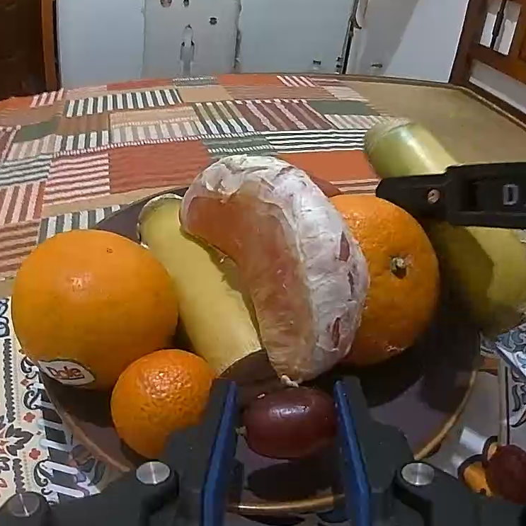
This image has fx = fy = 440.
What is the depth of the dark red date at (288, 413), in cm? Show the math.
Actual size ≈ 2.0 cm
Edge pixels: (284, 387), (296, 459)
Size in pixels = √((296 − 284)² + (459 − 387)²) = 73 px
Depth = focal length × actual size / size in pixels = 440 × 2.0 / 73 = 12.1 cm
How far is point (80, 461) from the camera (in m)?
0.142
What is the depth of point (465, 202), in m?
0.117
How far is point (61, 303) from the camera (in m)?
0.124
